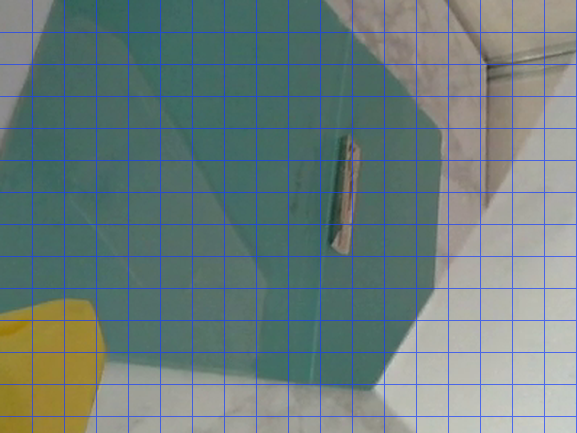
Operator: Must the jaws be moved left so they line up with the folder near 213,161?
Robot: Yes.
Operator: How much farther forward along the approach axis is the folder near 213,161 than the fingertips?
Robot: ~23.8 cm.
